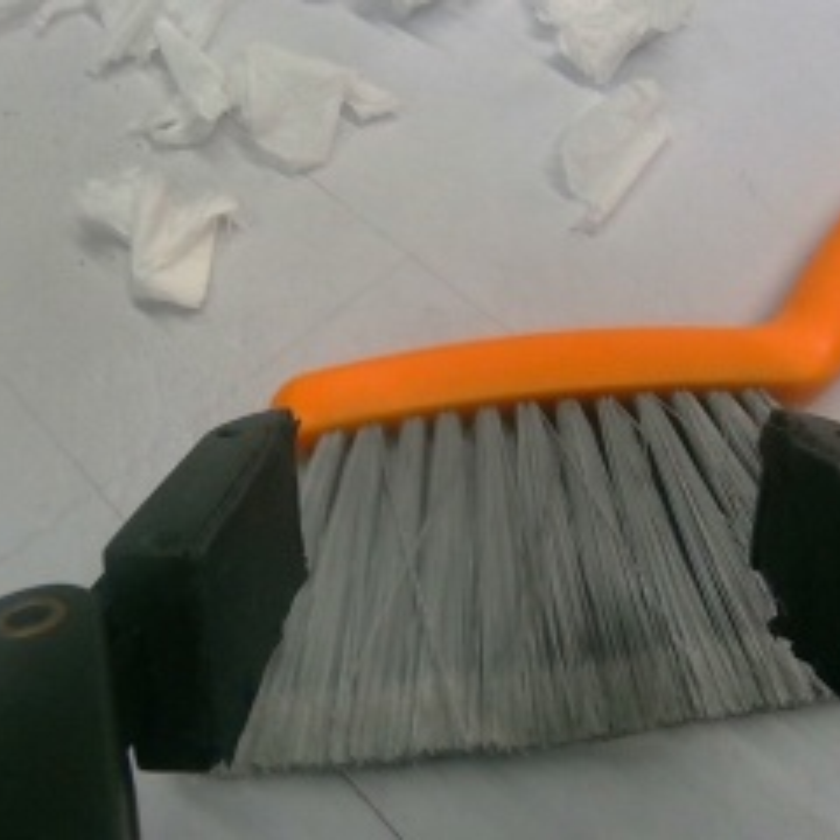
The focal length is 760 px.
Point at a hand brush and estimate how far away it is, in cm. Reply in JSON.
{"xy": [530, 607], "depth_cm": 12.7}
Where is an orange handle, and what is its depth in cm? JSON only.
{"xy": [785, 355], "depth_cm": 16.4}
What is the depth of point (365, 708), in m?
0.119
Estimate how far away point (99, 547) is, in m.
0.152
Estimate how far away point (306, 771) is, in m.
0.130
